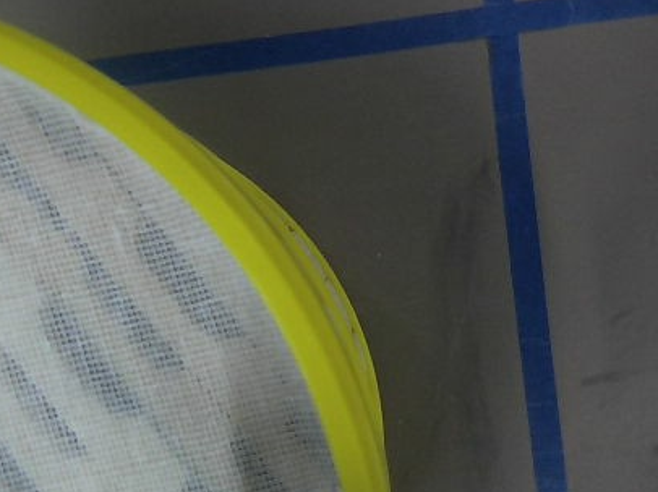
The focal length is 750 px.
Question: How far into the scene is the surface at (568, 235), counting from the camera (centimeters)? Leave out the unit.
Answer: 24.0

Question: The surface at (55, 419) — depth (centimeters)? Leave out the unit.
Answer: 15.9

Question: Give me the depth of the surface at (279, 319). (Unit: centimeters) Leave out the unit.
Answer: 11.9

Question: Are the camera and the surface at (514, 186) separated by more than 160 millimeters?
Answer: yep

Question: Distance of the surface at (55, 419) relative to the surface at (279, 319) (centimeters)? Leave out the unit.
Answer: 6.9

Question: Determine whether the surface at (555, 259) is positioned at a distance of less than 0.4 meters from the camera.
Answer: yep

